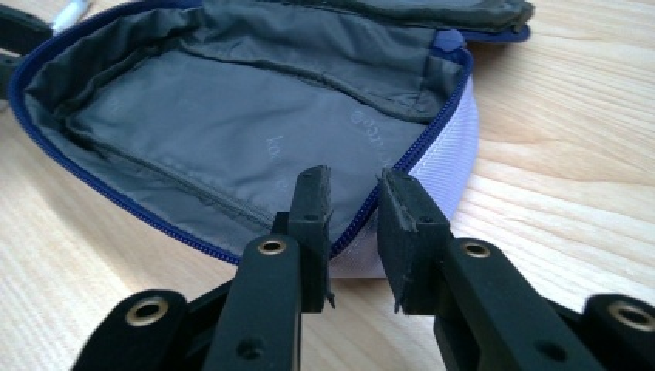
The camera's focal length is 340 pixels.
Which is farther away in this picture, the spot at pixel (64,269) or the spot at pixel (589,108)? the spot at pixel (589,108)
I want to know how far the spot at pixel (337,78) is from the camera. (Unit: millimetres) approx. 194 mm
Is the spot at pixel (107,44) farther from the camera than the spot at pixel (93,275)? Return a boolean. true
